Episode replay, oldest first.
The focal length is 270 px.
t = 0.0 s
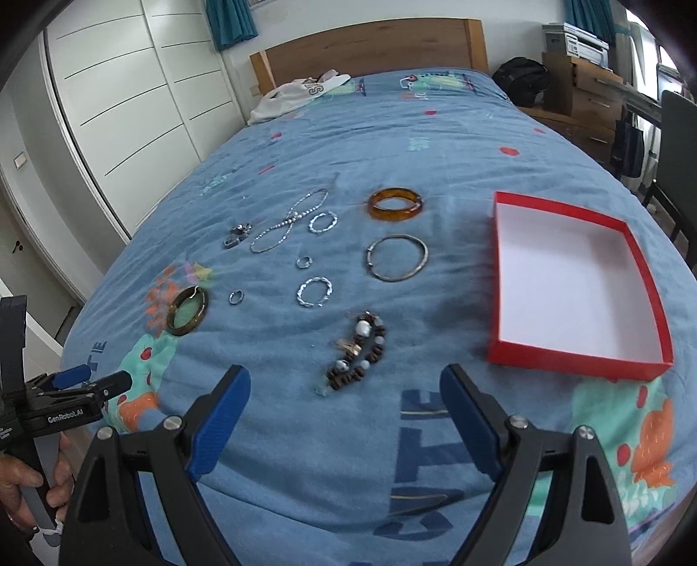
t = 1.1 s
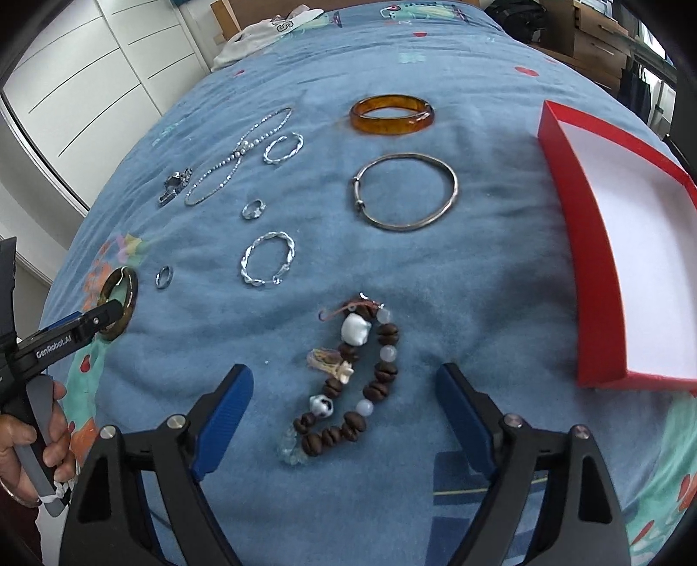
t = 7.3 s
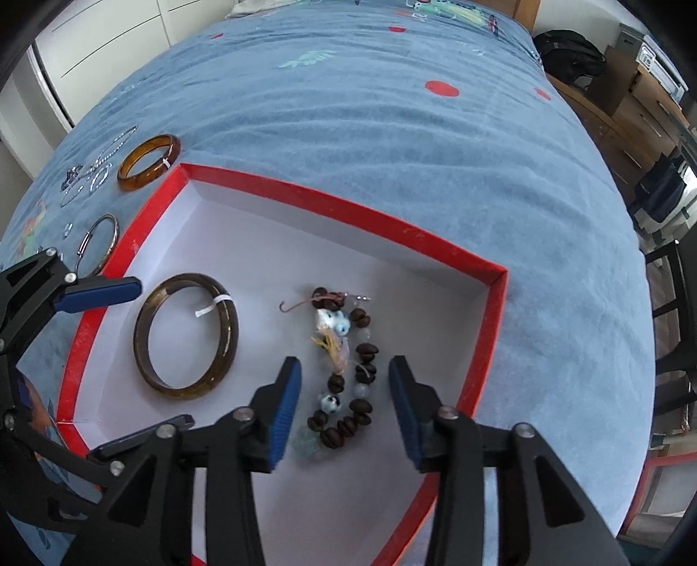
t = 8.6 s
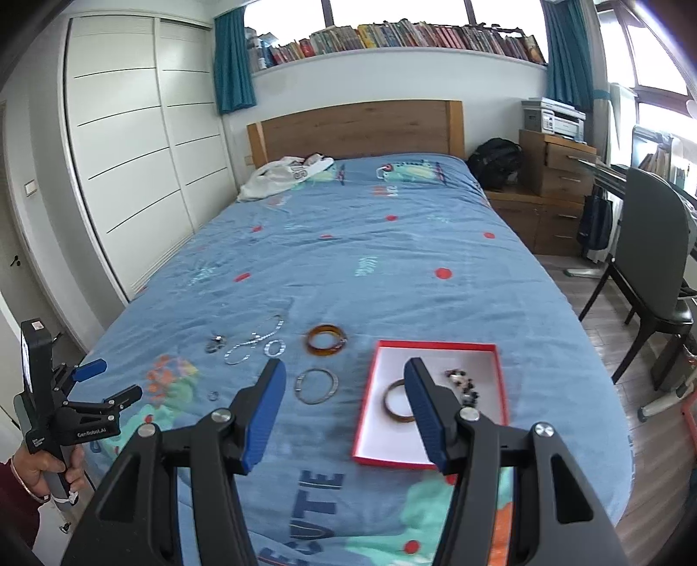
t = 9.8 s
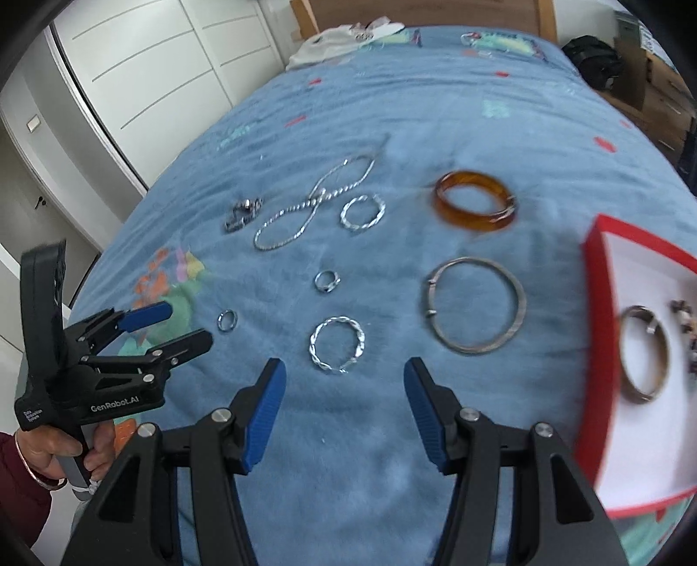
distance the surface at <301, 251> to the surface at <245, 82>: 1.633 meters.
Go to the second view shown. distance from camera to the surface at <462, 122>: 0.173 meters.
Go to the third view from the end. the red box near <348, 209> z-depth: 0.120 meters.
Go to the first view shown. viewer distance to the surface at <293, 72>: 1.340 meters.
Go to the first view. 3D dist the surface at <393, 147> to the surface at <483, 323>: 0.446 meters.
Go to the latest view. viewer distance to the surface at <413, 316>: 0.172 meters.
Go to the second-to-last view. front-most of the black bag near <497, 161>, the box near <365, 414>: The box.
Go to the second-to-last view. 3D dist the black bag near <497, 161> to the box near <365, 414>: 1.663 meters.
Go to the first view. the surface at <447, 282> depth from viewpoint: 0.247 meters.
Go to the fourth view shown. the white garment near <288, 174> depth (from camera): 1.463 meters.
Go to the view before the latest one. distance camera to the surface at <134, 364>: 0.507 meters.
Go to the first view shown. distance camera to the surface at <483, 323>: 0.213 meters.
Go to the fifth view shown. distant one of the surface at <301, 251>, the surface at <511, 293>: The surface at <301, 251>.
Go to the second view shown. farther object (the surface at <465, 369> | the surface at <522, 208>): The surface at <522, 208>.
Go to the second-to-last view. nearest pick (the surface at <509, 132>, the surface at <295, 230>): The surface at <295, 230>.
